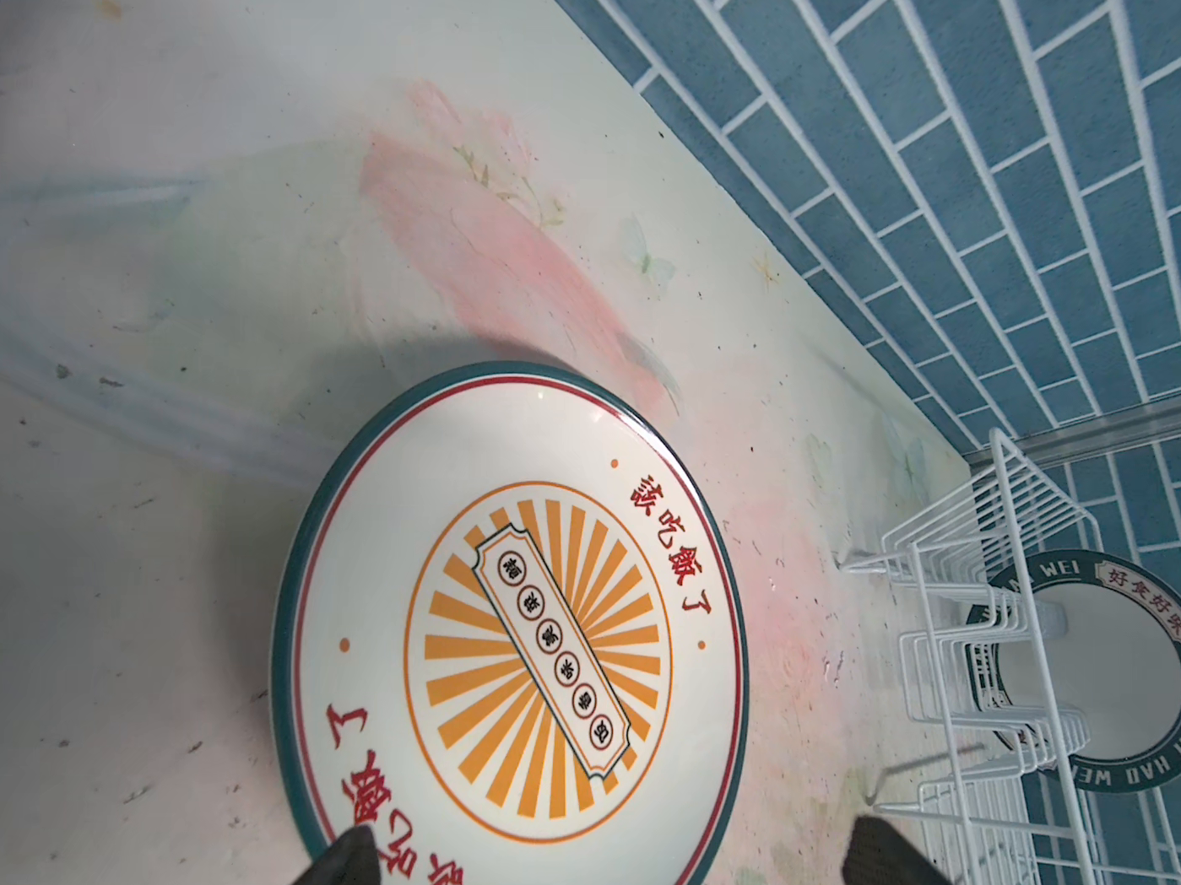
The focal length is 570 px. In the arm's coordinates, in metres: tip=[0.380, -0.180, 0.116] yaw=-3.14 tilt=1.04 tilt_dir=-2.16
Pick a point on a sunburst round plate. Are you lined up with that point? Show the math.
Sunburst round plate: pixel (525, 649)
Going straight down, the gripper lands at: (368, 800)
Error right in the picture ≈ 0.056 m
Error up in the picture ≈ 0.044 m
Picture right, in the arm's axes = (cos(yaw), sin(yaw)) = (cos(-3.14), sin(-3.14)) = (-1.000, -0.002)
Picture up, in the arm's axes = (-sin(yaw), cos(yaw)) = (0.002, -1.000)
Move = error right · picture right + error up · picture up = 0.056 · (-1.000, -0.002) + 0.044 · (0.002, -1.000) = (-0.056, -0.044) m
Goal = tip + move = (0.380, -0.180) + (-0.056, -0.044) = (0.324, -0.224) m
Length of the move = √((-0.056)² + (-0.044)²) = 0.071 m
Lined up (within 0.02 m)? 0.071 ≥ 0.02, so no
